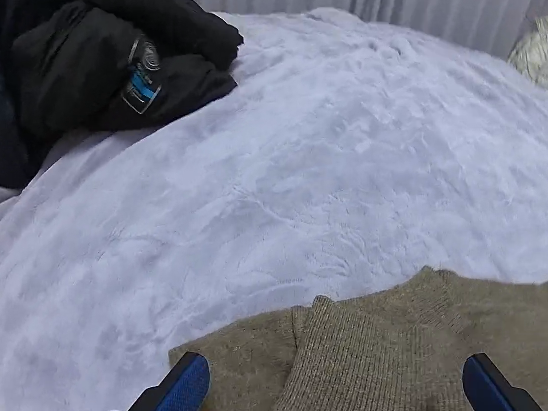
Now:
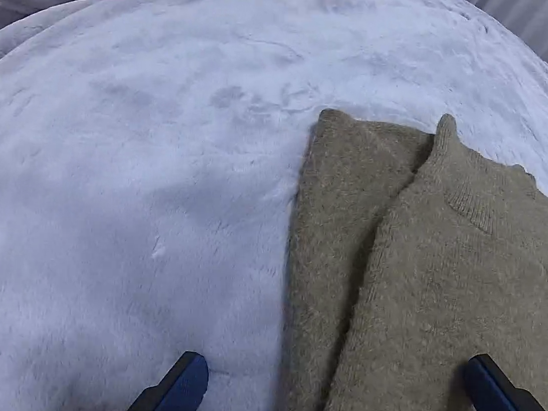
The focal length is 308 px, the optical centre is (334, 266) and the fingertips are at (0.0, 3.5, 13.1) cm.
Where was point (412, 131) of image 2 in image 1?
[270, 318]
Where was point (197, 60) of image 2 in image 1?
[77, 301]
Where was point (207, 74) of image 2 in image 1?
[88, 317]
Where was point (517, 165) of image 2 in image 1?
[425, 267]
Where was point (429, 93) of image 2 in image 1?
[305, 222]
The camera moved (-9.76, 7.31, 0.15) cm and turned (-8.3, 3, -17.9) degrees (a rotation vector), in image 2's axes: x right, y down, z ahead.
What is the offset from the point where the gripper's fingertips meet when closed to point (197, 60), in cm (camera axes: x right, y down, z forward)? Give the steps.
Match in image 1: (77, 301)
Lens distortion: too large to triangulate
Depth by eye: about 15.1 cm
Right of the camera: about -8.8 cm
Down from the camera: about -13.3 cm
From the fingertips = (right, down, depth) - fingertips = (-8.8, -13.3, 15.1) - (0.0, 3.5, 13.1) = (-8.8, -16.8, 2.0) cm
Between the fingers? no
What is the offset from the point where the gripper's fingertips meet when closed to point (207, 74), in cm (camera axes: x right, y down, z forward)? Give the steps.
Match in image 1: (88, 317)
Lens distortion: too large to triangulate
Depth by eye: about 14.7 cm
Right of the camera: about -7.7 cm
Down from the camera: about -11.5 cm
From the fingertips = (right, down, depth) - fingertips = (-7.7, -11.5, 14.7) - (0.0, 3.5, 13.1) = (-7.7, -15.0, 1.6) cm
Between the fingers? no
